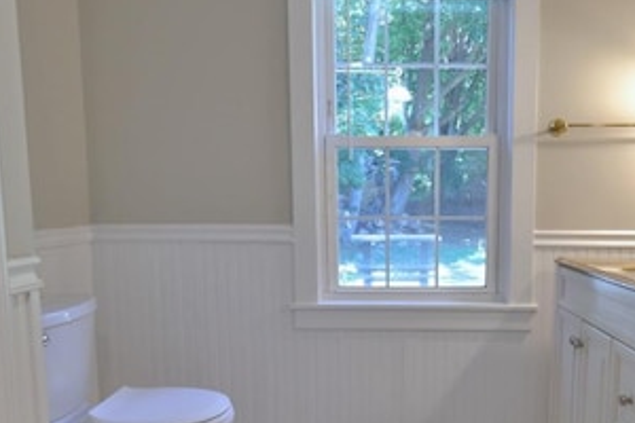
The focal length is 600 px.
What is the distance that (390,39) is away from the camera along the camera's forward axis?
242cm

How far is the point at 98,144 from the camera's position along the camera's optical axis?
2.46 meters

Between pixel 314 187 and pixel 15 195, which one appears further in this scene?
pixel 314 187

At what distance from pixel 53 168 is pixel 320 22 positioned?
3.65 ft

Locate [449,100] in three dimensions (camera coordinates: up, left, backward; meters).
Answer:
(0.43, -0.54, -2.40)

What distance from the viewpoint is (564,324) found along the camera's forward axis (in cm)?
208

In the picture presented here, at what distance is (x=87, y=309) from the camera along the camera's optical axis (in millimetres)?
2057

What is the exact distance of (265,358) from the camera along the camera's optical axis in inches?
95.9

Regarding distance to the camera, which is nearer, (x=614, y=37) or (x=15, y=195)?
(x=15, y=195)

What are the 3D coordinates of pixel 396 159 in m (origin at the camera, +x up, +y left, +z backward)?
(0.20, -0.33, -2.42)

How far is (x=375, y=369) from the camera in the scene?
2.37 metres

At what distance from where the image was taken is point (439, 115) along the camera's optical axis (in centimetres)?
240

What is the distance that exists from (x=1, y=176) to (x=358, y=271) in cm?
153

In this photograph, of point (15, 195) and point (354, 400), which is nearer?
point (15, 195)

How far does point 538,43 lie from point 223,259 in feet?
4.83

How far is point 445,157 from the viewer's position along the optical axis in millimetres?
2406

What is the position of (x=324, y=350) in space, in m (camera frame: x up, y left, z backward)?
(-0.57, -0.04, -2.40)

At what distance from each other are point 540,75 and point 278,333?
4.72ft

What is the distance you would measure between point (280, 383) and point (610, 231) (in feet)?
4.80

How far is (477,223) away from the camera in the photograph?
2.41 meters

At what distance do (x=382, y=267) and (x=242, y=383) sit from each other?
741 mm
